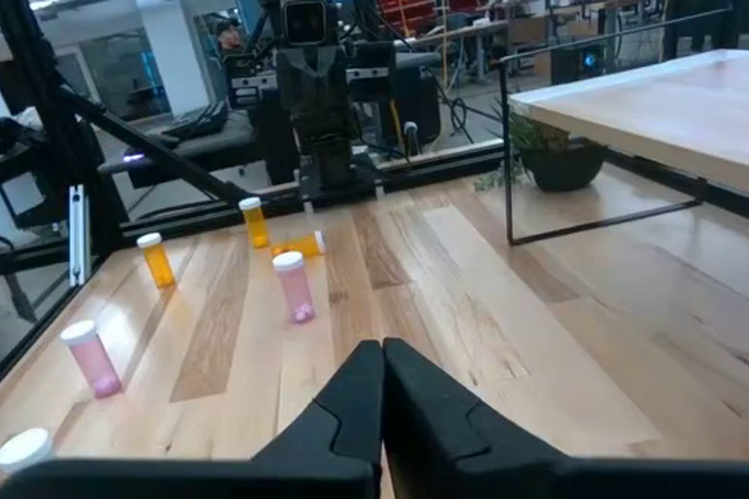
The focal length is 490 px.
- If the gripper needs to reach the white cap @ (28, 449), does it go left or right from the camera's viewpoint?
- Left.
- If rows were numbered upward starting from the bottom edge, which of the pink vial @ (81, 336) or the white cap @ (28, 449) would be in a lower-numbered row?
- The white cap.
